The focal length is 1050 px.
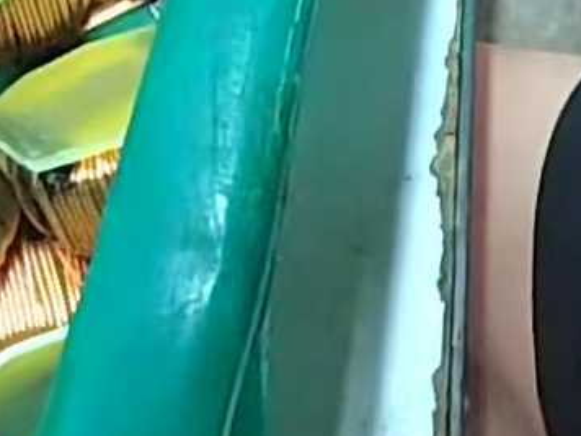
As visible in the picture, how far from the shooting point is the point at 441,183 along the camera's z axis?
0.571 feet

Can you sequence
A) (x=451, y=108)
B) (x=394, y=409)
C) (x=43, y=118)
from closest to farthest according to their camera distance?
1. (x=43, y=118)
2. (x=394, y=409)
3. (x=451, y=108)

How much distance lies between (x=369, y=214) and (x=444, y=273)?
0.052 feet

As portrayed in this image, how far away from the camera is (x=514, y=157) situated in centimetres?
47.6

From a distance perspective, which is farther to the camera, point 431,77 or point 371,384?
point 431,77

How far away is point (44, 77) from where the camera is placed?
14.2 centimetres

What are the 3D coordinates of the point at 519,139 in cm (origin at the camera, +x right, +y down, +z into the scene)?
(10.5, -3.6, 47.5)

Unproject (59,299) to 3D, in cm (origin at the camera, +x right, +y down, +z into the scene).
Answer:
(-2.9, 1.0, 13.5)

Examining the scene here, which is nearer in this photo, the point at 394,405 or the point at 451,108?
the point at 394,405

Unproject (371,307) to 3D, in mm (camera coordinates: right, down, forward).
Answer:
(13, 14, 165)

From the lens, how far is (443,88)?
182 mm

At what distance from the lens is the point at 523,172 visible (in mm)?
466

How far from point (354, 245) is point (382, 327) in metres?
0.015

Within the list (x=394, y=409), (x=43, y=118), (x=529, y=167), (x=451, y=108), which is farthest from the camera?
(x=529, y=167)

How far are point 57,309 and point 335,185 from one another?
0.057 meters

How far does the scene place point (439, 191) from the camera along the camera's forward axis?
173mm

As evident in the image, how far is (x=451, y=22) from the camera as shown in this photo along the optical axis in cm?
18.8

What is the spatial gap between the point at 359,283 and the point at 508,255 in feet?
1.031

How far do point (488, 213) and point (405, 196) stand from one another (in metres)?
0.327

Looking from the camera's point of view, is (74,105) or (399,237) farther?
(399,237)

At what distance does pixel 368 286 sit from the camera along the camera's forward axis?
167 millimetres

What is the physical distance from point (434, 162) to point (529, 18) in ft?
3.160

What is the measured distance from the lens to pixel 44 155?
127 mm
